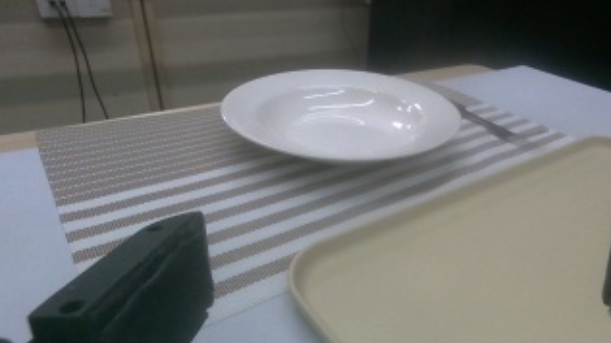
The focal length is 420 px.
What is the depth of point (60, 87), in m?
1.198
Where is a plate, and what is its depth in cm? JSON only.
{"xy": [340, 114], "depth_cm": 43.3}
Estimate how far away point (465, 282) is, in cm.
24.4
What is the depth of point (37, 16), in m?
1.103
